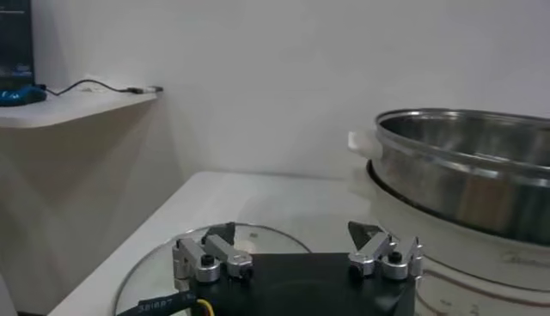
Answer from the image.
Operator: What depth would a depth sensor at the camera report for the surface at x=137, y=254?
Robot: 454 millimeters
Operator: What depth would a depth sensor at the camera report for the surface at x=483, y=243?
Robot: 268 millimeters
Operator: What depth would a depth sensor at the camera report for the surface at x=32, y=158?
Robot: 886 millimeters
Operator: What depth would a depth sensor at the camera report for the surface at x=94, y=82?
Robot: 714 millimeters
Operator: What depth would a depth sensor at the camera report for the surface at x=140, y=67?
Robot: 728 millimeters
Operator: What depth would a depth sensor at the camera report for the surface at x=524, y=137?
Robot: 425 millimeters
Operator: Work out how far the surface at x=32, y=53 is from the camera's viewpoint.
Robot: 724 millimeters
